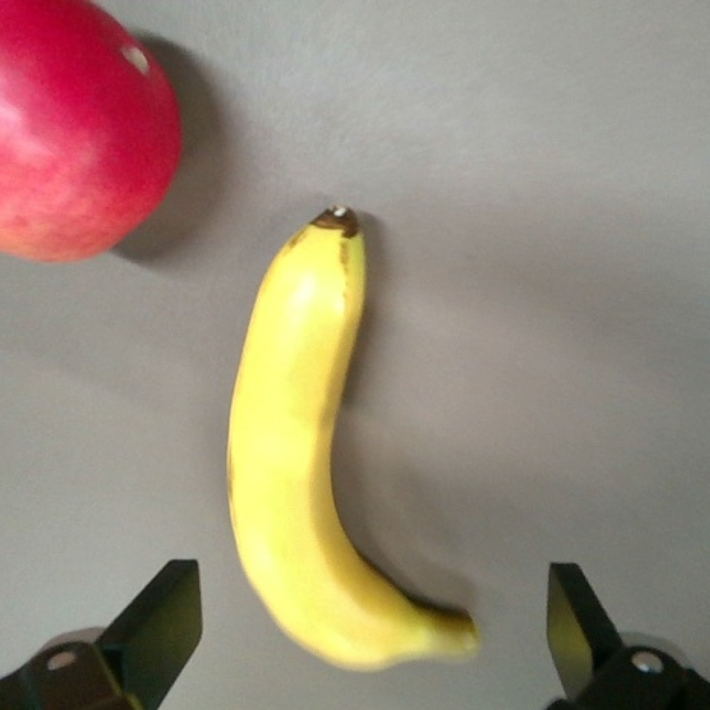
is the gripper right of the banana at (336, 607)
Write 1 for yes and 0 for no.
1

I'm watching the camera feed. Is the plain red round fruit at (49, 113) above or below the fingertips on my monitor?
above

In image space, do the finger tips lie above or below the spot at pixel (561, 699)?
above

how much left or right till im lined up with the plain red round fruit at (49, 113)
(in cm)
8 cm left

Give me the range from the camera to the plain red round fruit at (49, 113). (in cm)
15 cm

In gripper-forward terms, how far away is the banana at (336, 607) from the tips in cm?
6 cm

